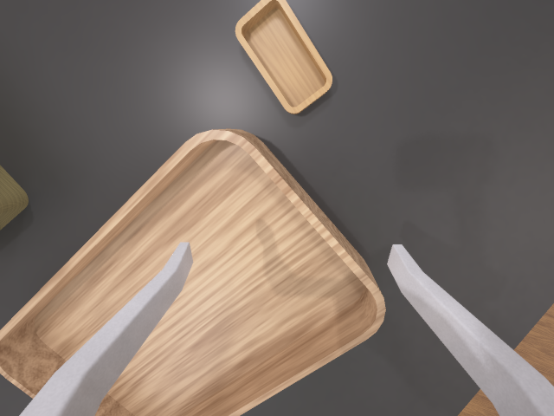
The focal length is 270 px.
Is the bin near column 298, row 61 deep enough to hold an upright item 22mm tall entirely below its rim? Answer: nope
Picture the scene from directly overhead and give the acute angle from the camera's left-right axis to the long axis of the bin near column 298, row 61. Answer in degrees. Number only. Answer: 54
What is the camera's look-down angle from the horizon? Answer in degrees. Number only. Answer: 73
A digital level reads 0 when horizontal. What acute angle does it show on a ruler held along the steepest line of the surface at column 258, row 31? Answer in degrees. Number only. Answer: 0
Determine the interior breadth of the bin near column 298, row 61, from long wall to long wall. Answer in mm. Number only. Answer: 31
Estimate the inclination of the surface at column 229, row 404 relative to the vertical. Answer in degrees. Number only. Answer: 0
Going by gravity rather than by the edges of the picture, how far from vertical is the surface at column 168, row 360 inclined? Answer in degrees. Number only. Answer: 90
